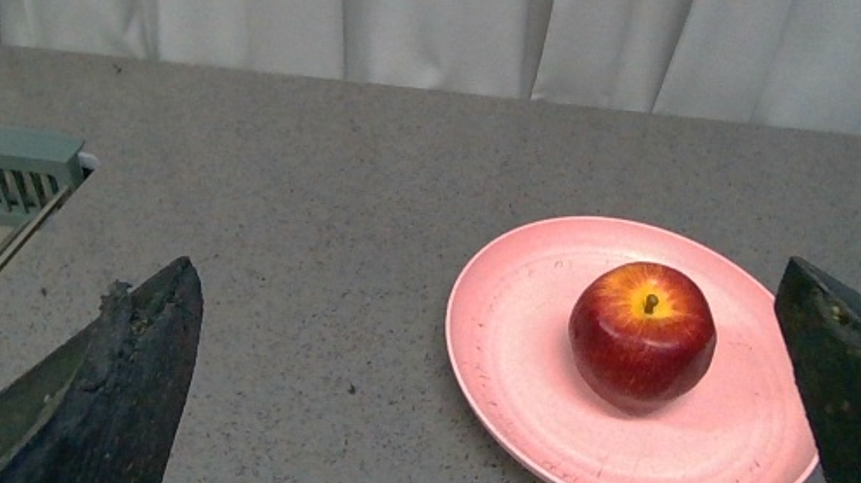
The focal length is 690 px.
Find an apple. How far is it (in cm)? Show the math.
Pixel: (640, 324)
Opposite edges: (580, 370), (704, 298)
Apparent span = √((704 - 580)² + (370 - 298)²) = 143 px
Real span ≈ 8.1 cm
Distance = focal length × real span / apparent span = 690 × 8.1 / 143 = 39.1 cm
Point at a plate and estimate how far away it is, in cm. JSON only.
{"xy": [718, 456], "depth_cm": 38.8}
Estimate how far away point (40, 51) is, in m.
0.772
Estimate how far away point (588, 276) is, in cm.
50.0
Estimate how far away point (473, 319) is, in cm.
45.1
